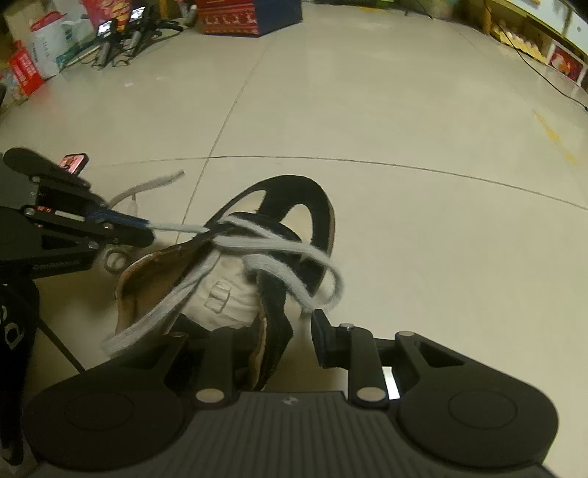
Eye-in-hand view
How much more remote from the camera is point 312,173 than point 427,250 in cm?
4.7 cm
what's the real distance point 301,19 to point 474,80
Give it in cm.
45.6 cm
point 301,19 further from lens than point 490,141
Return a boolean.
true
